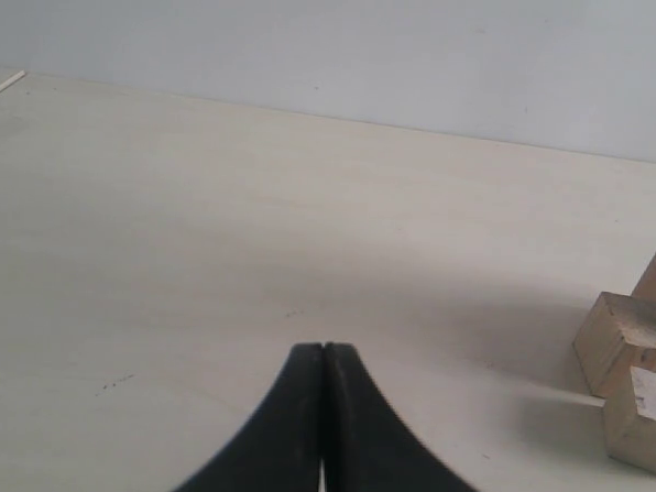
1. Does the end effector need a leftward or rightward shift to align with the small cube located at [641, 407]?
Measured against the claw, the small cube located at [641, 407] lies right.
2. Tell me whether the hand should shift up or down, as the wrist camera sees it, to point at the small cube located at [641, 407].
To face the small cube located at [641, 407] head-on, the arm should shift in its camera frame down.
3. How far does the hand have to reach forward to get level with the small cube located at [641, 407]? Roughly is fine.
Along where the gripper points, the separation between its tips and the small cube located at [641, 407] is 0.15 meters.
